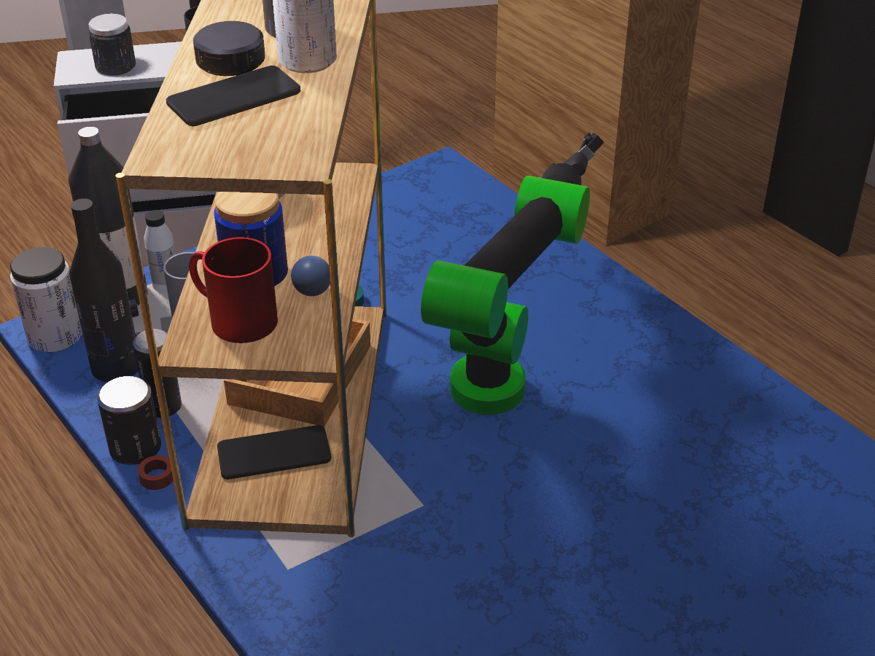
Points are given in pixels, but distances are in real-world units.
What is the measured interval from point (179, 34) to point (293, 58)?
123.49 inches

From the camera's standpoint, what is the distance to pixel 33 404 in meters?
3.04

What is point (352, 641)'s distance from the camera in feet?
5.26

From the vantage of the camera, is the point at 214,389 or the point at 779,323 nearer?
the point at 214,389

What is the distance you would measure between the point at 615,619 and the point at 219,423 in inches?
25.18

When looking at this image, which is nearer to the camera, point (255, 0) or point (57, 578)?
point (255, 0)

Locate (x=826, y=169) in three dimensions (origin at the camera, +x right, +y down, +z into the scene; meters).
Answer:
(1.023, -0.417, 3.400)

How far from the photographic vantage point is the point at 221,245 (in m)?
1.59

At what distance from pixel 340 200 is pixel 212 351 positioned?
1.178 ft

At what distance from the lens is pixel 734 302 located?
3337 millimetres

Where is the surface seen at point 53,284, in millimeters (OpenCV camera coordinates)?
(-580, -66, 1954)

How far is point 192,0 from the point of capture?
3198 millimetres

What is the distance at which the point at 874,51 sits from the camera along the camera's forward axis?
10.271 feet

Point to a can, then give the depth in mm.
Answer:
(129,420), 1781 mm

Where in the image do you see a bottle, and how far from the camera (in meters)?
(157, 248), 2.094 meters

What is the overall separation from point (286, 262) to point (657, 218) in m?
2.10

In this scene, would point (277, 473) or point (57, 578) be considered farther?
point (57, 578)

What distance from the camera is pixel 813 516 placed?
5.774 feet

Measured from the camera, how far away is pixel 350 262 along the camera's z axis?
172.8cm
